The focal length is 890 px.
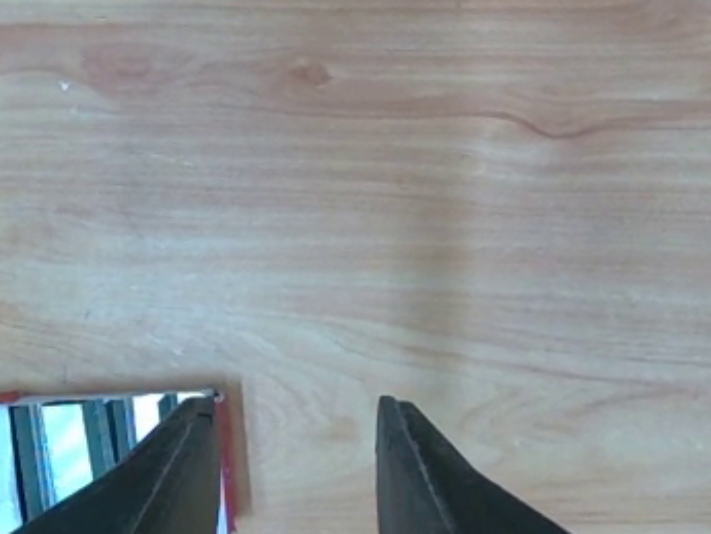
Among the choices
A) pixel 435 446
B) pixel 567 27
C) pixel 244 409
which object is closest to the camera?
pixel 435 446

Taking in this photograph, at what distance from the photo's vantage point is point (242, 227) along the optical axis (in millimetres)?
225

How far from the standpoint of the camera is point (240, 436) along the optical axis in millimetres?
233

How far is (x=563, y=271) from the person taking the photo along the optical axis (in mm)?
218

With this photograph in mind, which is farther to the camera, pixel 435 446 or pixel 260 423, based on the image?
pixel 260 423

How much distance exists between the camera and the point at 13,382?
23.7 cm

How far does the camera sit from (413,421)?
0.421 feet

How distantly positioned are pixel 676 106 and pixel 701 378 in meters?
0.065

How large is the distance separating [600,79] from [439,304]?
0.212ft

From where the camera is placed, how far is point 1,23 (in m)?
0.224

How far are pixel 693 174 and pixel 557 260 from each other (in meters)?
0.036

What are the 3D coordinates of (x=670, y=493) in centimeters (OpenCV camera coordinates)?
(7.8, 5.7, 22.3)

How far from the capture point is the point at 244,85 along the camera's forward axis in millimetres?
220

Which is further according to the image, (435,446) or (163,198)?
(163,198)

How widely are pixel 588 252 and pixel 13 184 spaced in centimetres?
14.8

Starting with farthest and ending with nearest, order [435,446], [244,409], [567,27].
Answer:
1. [244,409]
2. [567,27]
3. [435,446]

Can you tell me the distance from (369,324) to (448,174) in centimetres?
4.2

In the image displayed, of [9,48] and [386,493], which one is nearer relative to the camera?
[386,493]

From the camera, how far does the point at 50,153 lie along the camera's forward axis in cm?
22.8

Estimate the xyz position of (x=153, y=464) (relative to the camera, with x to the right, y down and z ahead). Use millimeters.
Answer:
(-25, 25, 108)

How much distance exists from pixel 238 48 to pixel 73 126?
0.048m

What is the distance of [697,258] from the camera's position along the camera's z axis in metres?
0.215

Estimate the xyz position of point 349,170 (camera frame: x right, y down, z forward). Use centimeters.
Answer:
(-0.2, -2.4, 22.0)
